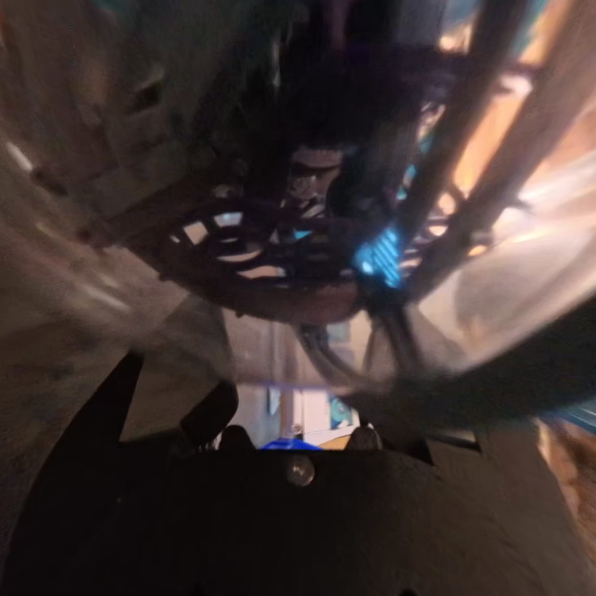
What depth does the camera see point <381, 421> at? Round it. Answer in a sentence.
The estimated depth of point <381, 421> from the camera is 0.07 m.
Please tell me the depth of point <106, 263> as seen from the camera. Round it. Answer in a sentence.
The depth of point <106, 263> is 0.07 m.
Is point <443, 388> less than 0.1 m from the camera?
Yes.
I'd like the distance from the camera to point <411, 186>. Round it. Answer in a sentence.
By my estimate, point <411, 186> is 0.05 m from the camera.
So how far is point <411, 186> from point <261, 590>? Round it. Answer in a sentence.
The straight-line distance between point <411, 186> and point <261, 590> is 0.08 m.
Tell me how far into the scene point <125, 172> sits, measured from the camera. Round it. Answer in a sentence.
Point <125, 172> lies at roughly 0.05 m from the camera.
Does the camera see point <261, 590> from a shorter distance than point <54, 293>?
Yes.
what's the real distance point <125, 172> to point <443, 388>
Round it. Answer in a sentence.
The Euclidean distance from point <125, 172> to point <443, 388> measures 0.08 m.
